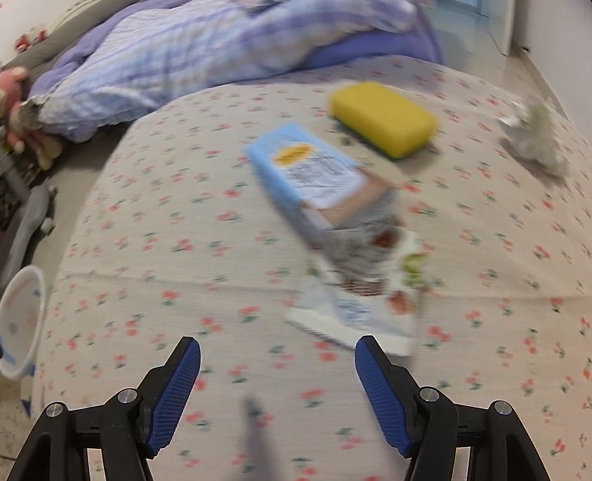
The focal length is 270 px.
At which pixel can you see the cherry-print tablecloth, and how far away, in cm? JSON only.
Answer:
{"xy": [187, 268], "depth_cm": 20.2}

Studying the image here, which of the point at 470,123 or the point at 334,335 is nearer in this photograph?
the point at 334,335

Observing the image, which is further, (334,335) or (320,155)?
(320,155)

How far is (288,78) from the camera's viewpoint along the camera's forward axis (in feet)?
1.07

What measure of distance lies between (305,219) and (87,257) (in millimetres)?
249

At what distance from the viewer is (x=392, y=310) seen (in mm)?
138

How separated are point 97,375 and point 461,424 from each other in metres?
0.25

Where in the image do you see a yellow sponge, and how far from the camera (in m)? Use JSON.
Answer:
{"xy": [384, 117], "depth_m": 0.205}

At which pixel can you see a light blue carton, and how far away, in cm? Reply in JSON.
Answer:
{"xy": [312, 175], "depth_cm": 16.6}

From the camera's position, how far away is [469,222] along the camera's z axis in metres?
0.18

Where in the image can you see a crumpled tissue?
(539, 134)

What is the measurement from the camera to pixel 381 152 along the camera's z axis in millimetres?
225

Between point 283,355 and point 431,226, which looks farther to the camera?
point 431,226

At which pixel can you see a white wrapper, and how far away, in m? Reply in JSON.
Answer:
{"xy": [361, 308], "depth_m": 0.154}

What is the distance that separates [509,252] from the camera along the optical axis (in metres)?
0.16

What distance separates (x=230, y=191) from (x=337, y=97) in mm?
130

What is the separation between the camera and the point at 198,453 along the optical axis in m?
0.13

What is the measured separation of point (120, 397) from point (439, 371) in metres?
0.16

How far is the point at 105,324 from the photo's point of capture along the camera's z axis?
0.619 ft

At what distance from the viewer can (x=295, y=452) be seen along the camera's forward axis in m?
0.12

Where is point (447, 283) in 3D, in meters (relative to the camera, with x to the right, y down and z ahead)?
(0.101, 0.026, 0.162)

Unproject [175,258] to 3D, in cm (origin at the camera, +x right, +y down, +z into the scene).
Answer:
(-9.8, 1.4, 20.9)
